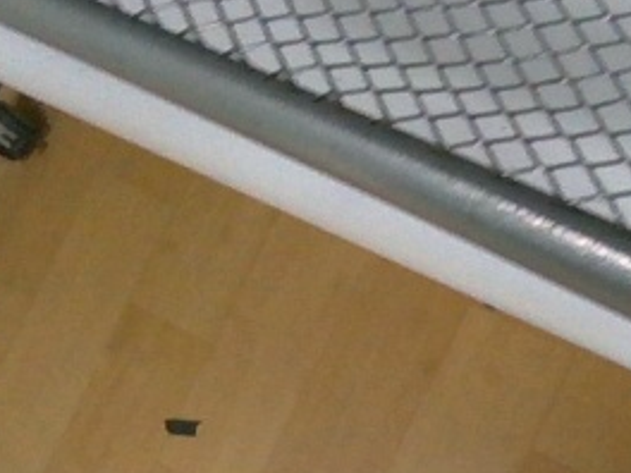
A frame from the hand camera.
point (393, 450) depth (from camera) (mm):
909
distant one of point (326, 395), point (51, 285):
point (51, 285)
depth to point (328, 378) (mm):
949
